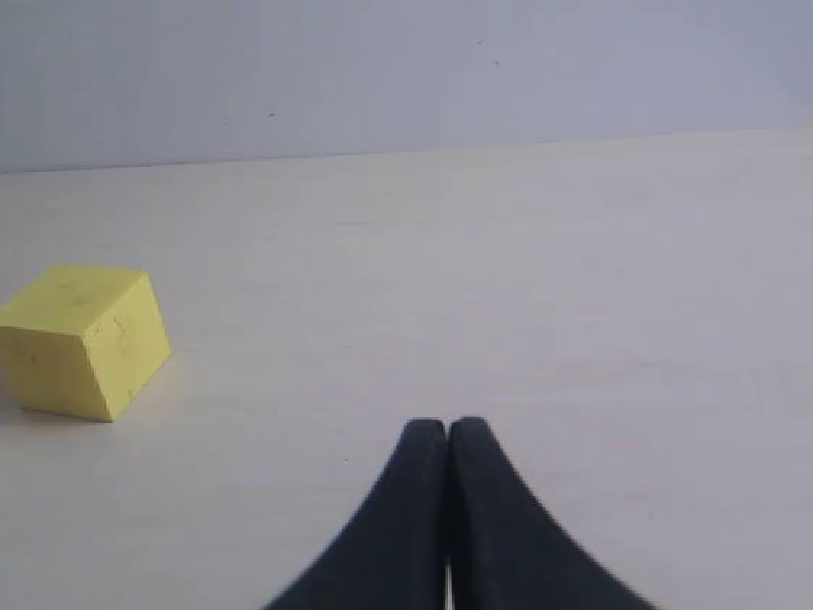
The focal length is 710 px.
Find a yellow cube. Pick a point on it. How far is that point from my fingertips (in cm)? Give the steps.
Where the fingertips would meet: pixel (447, 473), depth ≈ 12.0 cm
Yellow cube: pixel (78, 339), depth ≈ 36.0 cm
Forward = object depth − fingertip depth = 36.0 − 12.0 = 24.0 cm
Right of the fingertips ≈ -18.1 cm
Down from the fingertips ≈ 0.0 cm
Distance = √(forward² + right² + down²) = √(24.0² + (-18.1)² + 0.0²) = 30.1 cm
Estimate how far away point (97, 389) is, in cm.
37.7
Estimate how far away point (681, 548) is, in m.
0.310
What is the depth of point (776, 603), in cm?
28.8
